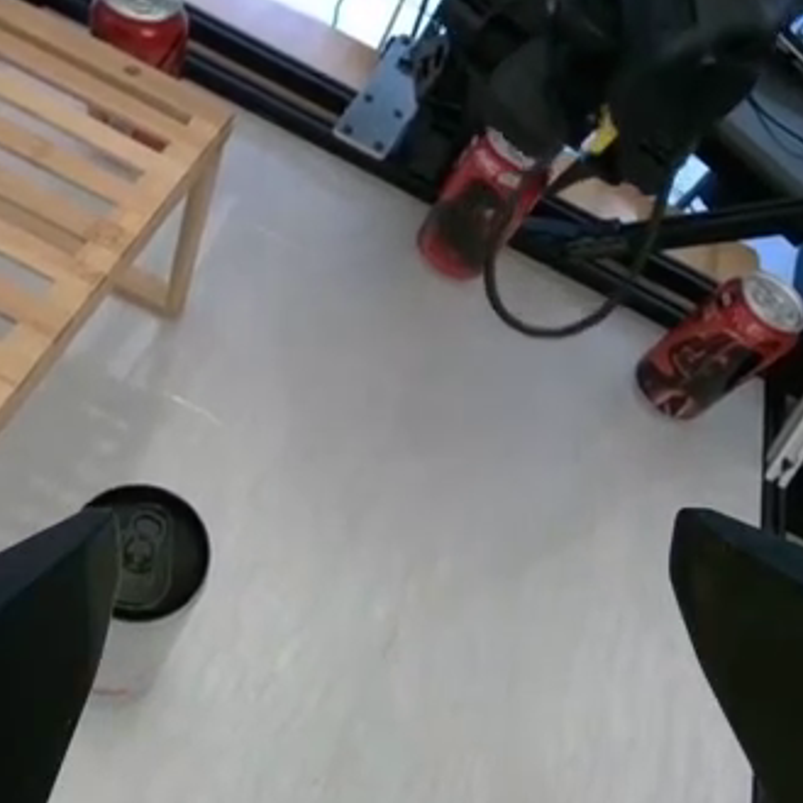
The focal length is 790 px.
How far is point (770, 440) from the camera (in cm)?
66.1
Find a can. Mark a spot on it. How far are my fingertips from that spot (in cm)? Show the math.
Where the fingertips would meet: pixel (387, 541), depth ≈ 11.0 cm
Can: pixel (738, 333), depth ≈ 55.4 cm
Ahead = object depth − fingertip depth = 55.4 − 11.0 = 44.4 cm
Right of the fingertips ≈ 28.9 cm
Down from the fingertips ≈ -6.9 cm
Straight-line distance = √(ahead² + right² + down²) = √(44.4² + 28.9² + (-6.9)²) = 53.4 cm
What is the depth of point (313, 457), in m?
0.522
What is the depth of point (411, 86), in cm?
73.0
